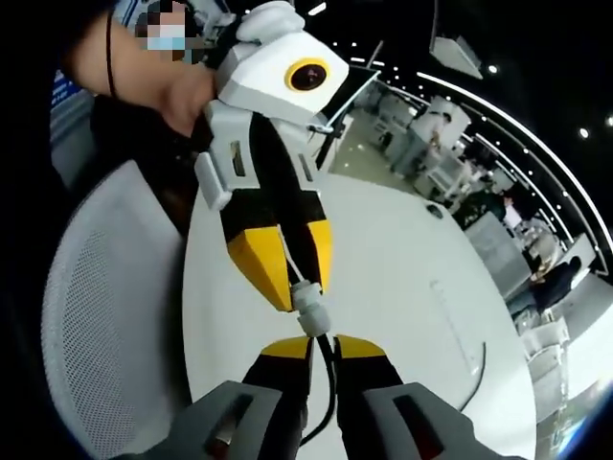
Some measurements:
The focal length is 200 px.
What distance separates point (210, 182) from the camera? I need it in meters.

approx. 0.079 meters

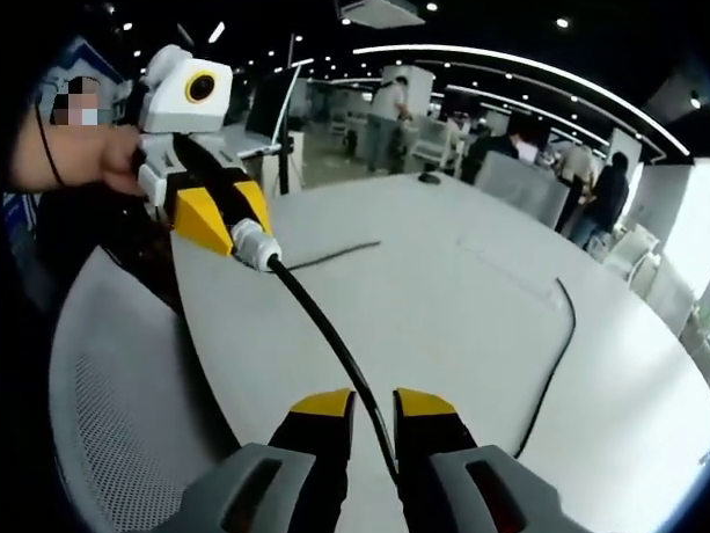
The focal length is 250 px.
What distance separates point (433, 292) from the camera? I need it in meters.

approx. 0.409 meters

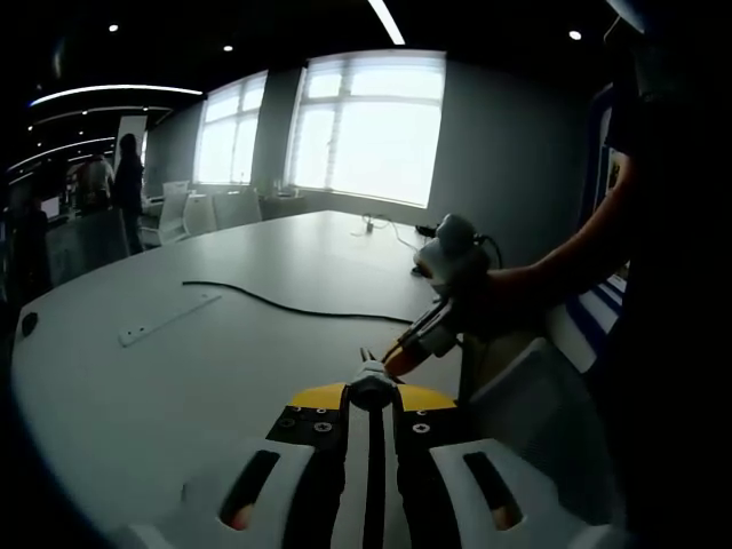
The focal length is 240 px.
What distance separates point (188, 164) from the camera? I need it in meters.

approx. 3.577 meters

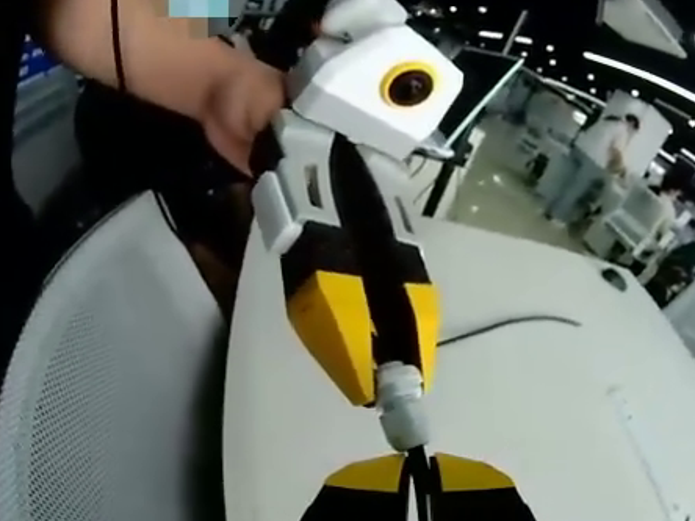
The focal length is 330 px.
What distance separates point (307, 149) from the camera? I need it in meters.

approx. 0.148 meters

